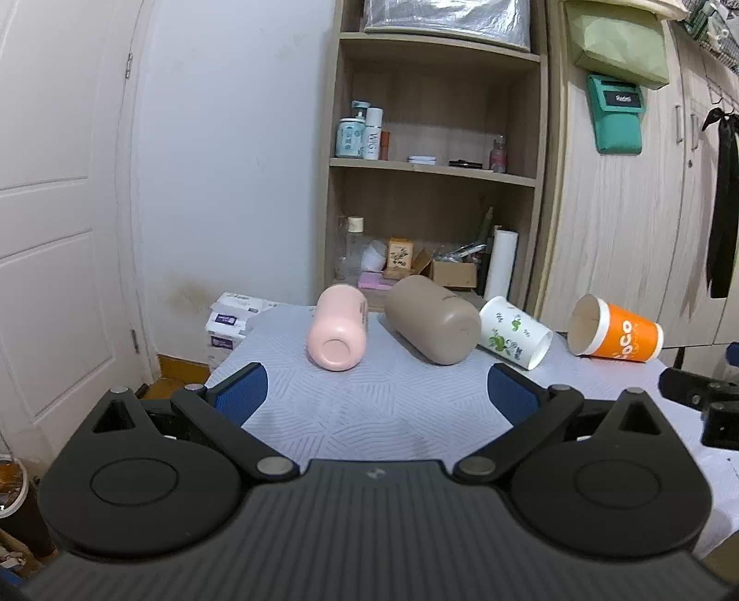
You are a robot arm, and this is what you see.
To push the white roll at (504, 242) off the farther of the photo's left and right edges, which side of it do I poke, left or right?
right
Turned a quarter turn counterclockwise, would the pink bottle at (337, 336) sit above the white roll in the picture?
no
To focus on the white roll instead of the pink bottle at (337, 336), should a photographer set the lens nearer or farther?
farther
